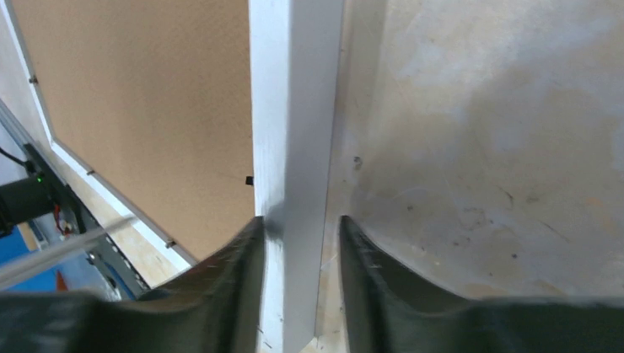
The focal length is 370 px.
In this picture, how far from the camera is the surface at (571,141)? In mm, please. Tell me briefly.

Roughly 90 mm.

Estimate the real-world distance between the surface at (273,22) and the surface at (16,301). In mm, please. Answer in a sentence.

That's roughly 92 mm.

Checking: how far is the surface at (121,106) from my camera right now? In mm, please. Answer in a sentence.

I'd say 229 mm.

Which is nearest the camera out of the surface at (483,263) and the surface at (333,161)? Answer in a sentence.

The surface at (483,263) is in front.

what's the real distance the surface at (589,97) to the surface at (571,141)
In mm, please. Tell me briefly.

About 11 mm.

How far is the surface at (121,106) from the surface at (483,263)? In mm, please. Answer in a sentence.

I'd say 220 mm.

